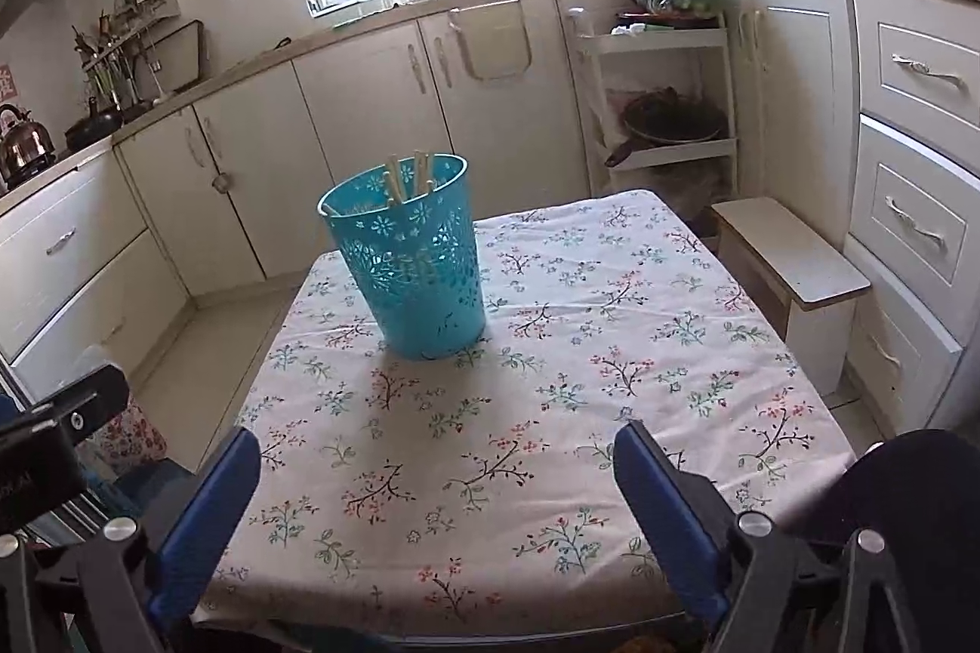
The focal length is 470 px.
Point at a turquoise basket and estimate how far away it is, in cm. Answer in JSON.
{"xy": [414, 258], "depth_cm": 36.1}
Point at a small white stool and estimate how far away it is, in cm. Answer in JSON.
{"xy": [787, 268], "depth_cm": 62.1}
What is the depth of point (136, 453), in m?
0.94
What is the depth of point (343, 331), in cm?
50.2
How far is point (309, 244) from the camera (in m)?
1.46
